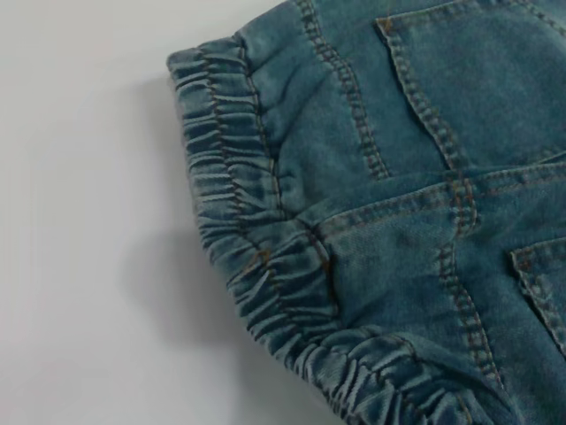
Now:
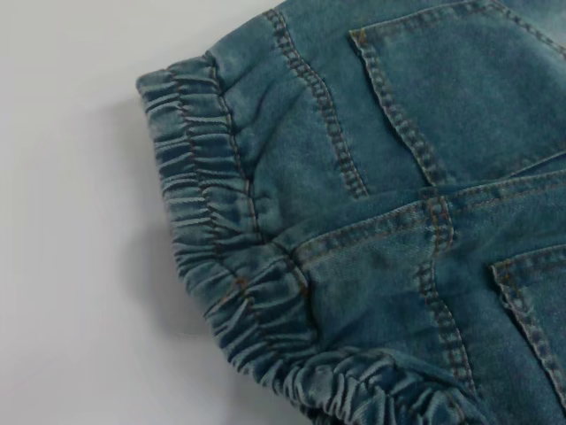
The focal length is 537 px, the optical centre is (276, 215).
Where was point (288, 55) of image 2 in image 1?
[315, 40]
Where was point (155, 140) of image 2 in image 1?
[183, 117]
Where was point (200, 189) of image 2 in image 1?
[226, 166]
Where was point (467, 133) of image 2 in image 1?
[489, 123]
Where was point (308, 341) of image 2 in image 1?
[328, 316]
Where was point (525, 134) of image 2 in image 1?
[547, 126]
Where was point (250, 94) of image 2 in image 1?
[277, 76]
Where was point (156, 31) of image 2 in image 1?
[186, 14]
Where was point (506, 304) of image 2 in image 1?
[525, 290]
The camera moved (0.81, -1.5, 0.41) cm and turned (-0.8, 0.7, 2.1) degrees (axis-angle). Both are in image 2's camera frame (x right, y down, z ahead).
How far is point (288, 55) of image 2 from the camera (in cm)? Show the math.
In image 1: (315, 40)
Lens distortion: small
Without the rotation = (315, 40) rotated by (0.8, -0.7, -2.1) degrees = (302, 31)
Disparity in y = 31 - 55 = -24 px
Pixels from centre = 31 - 215 = -184 px
Depth = (focal length × move down - pixels from centre × move ahead) / disparity = (537 × (-1.5) - (-184) × 0.41) / (-24) = (-805.5 - (-75.44)) / (-24) = -730.06 / (-24) = 30.4 cm
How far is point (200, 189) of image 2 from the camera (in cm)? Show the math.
In image 1: (226, 166)
Lens distortion: small
Without the rotation = (226, 166) rotated by (0.8, -0.7, -2.1) degrees = (217, 160)
Disparity in y = 160 - 189 = -29 px
Pixels from centre = 160 - 215 = -55 px
Depth = (focal length × move down - pixels from centre × move ahead) / disparity = (537 × (-1.5) - (-55) × 0.41) / (-29) = (-805.5 - (-22.55)) / (-29) = -782.95 / (-29) = 27.0 cm
